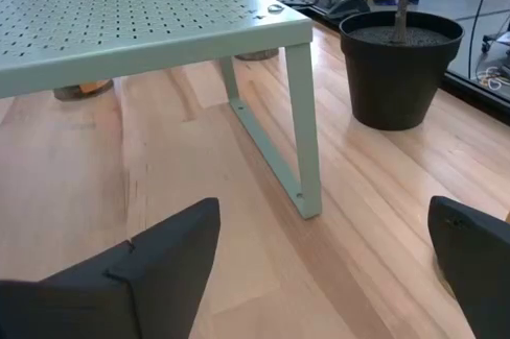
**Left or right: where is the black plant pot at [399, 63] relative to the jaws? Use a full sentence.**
Relative to the end effector, the black plant pot at [399, 63] falls on the right.

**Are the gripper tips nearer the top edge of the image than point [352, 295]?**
Yes.

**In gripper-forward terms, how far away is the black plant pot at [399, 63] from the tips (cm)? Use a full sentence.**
The gripper's remaining advance to be level with the black plant pot at [399, 63] is 21.5 centimeters.

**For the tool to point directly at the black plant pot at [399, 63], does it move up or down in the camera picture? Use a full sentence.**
In the camera picture, the vertical way to aim at the black plant pot at [399, 63] is up.

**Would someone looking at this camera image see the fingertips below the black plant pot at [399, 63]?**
Yes.

